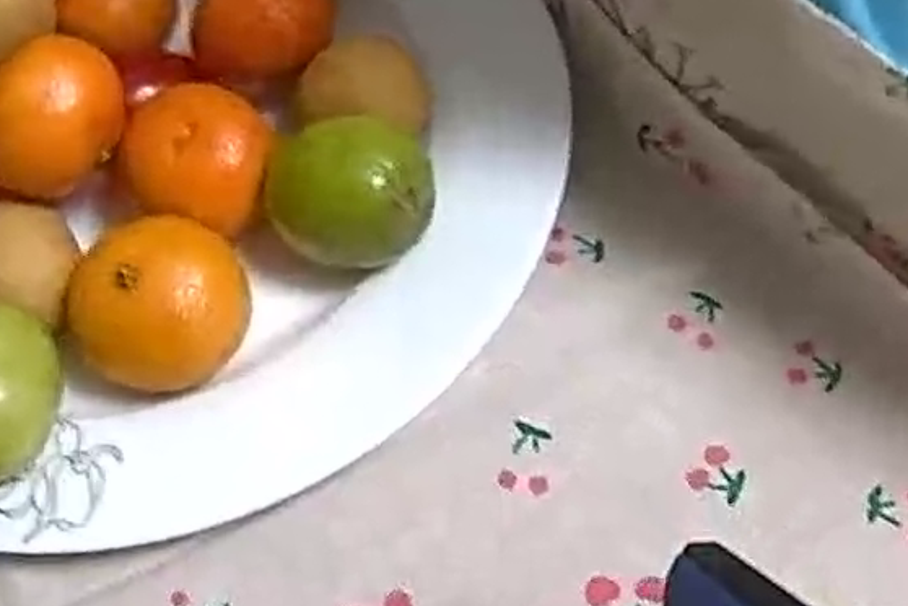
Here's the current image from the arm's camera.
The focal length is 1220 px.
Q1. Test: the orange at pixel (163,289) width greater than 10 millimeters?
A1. Yes.

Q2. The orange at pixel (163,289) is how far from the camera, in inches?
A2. Approximately 8.6 inches.

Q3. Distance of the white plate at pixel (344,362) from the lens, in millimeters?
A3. Approximately 226 millimeters.

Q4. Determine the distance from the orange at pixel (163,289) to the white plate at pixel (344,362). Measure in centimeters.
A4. Approximately 3.6 centimeters.

